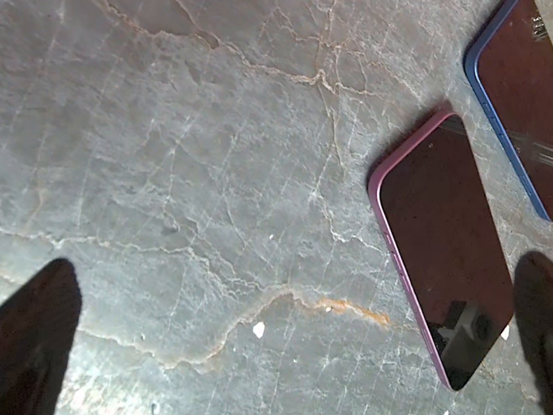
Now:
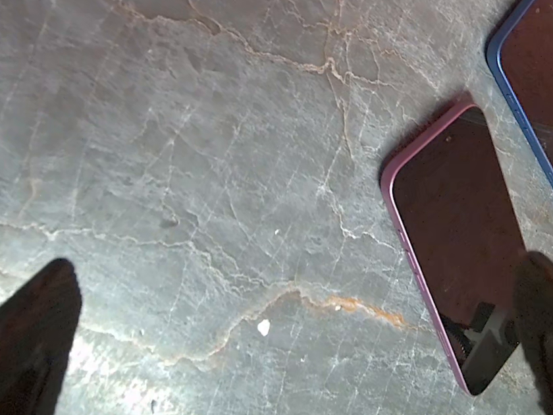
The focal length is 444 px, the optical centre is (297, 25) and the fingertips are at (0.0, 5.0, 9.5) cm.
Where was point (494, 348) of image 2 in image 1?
[468, 343]
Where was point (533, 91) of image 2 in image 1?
[507, 100]
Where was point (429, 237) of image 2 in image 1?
[412, 239]
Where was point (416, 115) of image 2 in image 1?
[400, 123]
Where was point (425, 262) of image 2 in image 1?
[410, 263]
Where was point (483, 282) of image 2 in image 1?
[462, 281]
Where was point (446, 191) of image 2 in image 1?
[427, 195]
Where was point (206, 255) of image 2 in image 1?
[204, 260]
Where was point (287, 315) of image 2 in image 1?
[280, 317]
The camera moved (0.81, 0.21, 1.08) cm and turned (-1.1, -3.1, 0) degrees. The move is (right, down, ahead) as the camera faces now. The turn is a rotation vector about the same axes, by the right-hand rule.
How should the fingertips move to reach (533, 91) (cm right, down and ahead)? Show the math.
In image 1: (507, 100)
Lens distortion: small
Without the rotation = (507, 100) rotated by (1.1, 3.1, 0) degrees = (536, 93)
Disparity in x = 536 - 533 = 3 px, too small to triangulate
Depth by eye ≈ 25.9 cm
Right of the camera ≈ 13.8 cm
Down from the camera ≈ 3.6 cm
Offset = (right, down, depth) - fingertips = (13.8, 3.6, 25.9) - (0.0, 5.0, 9.5) = (13.8, -1.4, 16.4) cm
Between the fingers? no
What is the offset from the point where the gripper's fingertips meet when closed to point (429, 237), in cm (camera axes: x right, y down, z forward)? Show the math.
In image 1: (412, 239)
Lens distortion: small
Without the rotation = (412, 239) rotated by (1.1, 3.1, 0) degrees = (437, 232)
Disparity in x = 437 - 429 = 8 px, too small to triangulate
Depth by eye ≈ 22.4 cm
Right of the camera ≈ 6.7 cm
Down from the camera ≈ 10.0 cm
Offset = (right, down, depth) - fingertips = (6.7, 10.0, 22.4) - (0.0, 5.0, 9.5) = (6.7, 5.0, 12.9) cm
Between the fingers? no
